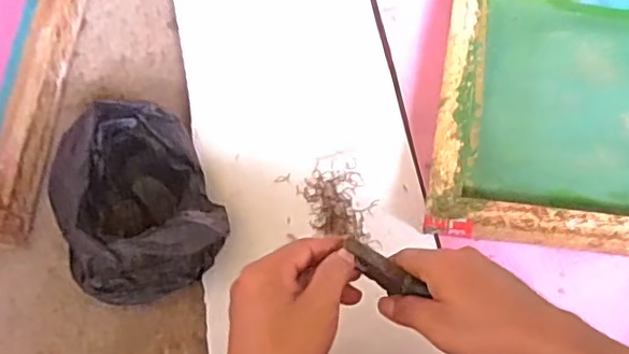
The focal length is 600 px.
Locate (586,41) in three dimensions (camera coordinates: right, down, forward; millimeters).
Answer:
(316, -158, 648)

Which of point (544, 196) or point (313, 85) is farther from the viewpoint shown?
point (313, 85)

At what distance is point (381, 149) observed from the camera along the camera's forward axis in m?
0.67

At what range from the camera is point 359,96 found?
27.62 inches

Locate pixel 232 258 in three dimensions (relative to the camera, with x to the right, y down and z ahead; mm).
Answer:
(-76, 82, 659)

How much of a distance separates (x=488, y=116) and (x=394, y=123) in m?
0.11

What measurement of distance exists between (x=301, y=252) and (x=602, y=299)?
12.65 inches

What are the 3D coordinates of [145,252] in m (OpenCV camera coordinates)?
(-0.142, 0.065, 0.593)

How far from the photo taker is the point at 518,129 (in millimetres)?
639

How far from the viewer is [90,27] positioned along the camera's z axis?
79.0 centimetres

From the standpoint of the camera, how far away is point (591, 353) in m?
0.38

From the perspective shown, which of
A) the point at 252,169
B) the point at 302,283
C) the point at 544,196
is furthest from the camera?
the point at 252,169

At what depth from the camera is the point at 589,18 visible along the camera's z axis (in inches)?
25.89

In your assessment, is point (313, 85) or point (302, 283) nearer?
point (302, 283)

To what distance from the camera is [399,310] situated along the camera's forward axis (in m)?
0.47

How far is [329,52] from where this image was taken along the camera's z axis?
0.73m

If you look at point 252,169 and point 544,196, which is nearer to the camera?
point 544,196

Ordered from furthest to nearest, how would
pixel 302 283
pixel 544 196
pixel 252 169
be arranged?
pixel 252 169
pixel 544 196
pixel 302 283

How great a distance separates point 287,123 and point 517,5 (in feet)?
1.00

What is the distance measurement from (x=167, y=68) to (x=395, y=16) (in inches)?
10.71

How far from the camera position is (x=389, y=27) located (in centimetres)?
71.2

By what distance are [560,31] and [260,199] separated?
391 mm

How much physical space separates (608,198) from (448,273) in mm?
269
